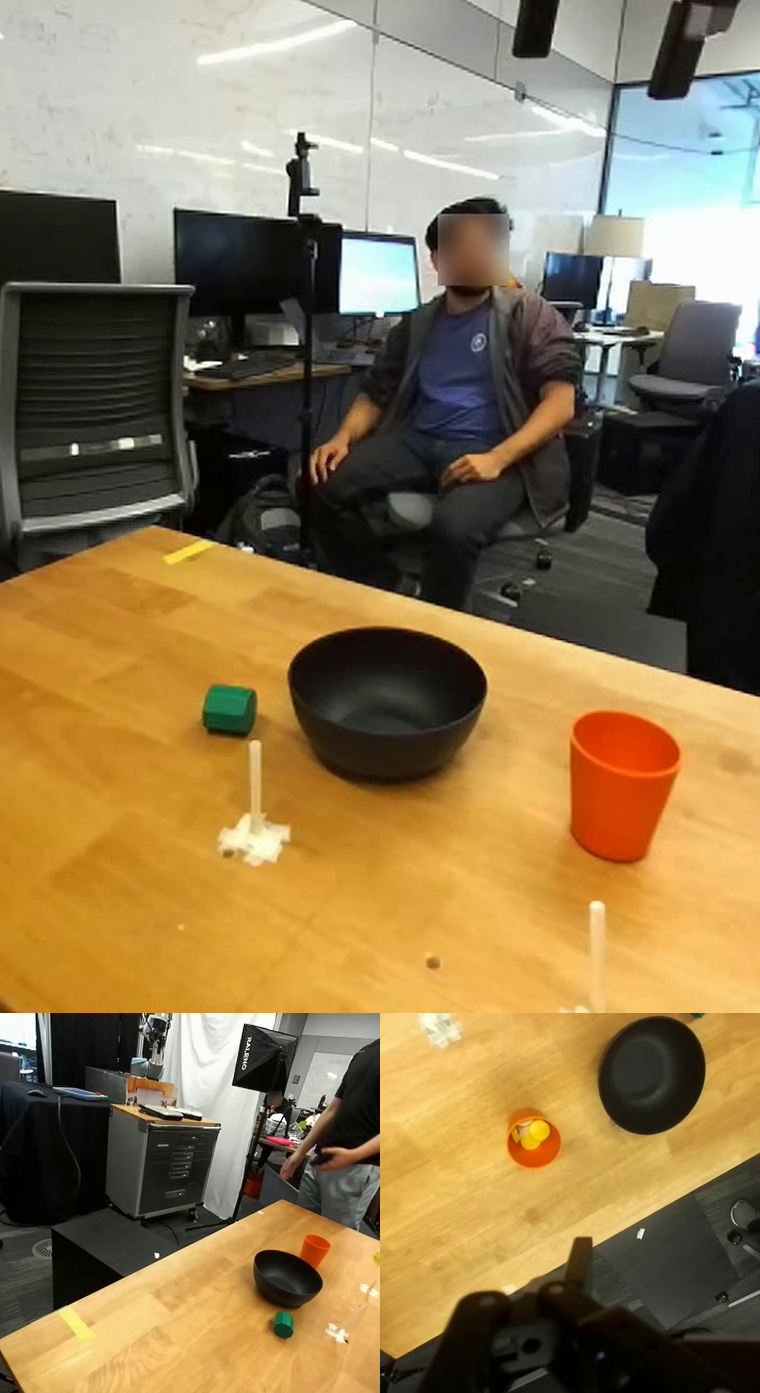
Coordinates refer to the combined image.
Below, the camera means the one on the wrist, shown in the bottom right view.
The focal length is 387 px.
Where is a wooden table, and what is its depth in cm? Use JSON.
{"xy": [415, 1197], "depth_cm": 61.0}
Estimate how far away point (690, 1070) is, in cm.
60.7
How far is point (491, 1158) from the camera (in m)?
0.62
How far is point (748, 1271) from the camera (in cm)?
206.5
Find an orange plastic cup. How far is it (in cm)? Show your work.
Pixel: (536, 1158)
Opposite edges: (507, 1137), (560, 1139)
Apparent size = sqrt((560 - 507)^2 + (1139 - 1137)^2) = 53 px
Real size ≈ 8.2 cm
Depth = focal length * real size / apparent size = 387 * 8.2 / 53 = 59.9 cm
